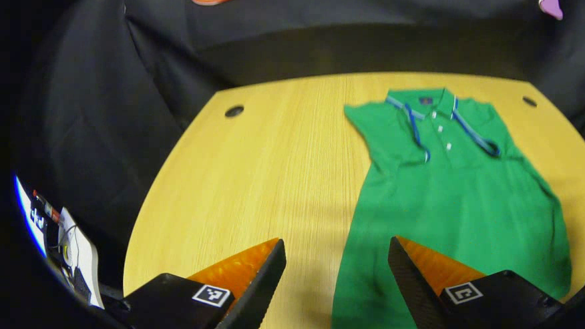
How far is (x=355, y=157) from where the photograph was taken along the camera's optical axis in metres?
0.326

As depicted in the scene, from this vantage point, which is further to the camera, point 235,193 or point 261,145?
point 261,145

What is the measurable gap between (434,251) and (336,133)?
0.309 m

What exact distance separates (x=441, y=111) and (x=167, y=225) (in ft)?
1.892

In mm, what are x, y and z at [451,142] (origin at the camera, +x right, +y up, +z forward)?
(266, 42, 288)

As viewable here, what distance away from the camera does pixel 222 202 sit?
0.323m

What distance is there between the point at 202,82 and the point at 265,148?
16.07 inches

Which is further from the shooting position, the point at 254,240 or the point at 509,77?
the point at 509,77

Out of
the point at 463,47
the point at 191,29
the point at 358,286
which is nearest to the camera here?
the point at 358,286

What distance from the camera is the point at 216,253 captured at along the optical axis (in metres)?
0.260

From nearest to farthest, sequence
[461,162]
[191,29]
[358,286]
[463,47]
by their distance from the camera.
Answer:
[358,286] < [461,162] < [463,47] < [191,29]

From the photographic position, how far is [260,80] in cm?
56.4

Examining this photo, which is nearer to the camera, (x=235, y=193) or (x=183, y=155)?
(x=235, y=193)

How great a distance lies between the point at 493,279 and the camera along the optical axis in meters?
0.049

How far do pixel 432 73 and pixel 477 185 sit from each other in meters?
0.408

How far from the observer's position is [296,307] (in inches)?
7.41

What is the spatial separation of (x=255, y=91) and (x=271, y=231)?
47.4 centimetres

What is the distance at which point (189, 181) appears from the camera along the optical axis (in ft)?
1.251

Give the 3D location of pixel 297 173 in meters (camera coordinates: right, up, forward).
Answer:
(0.007, -0.016, 0.331)

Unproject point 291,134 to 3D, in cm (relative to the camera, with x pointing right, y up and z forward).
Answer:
(-0.3, 6.5, 40.9)

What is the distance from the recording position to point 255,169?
1.184 feet

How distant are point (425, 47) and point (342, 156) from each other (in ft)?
1.298

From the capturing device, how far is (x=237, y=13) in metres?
0.391
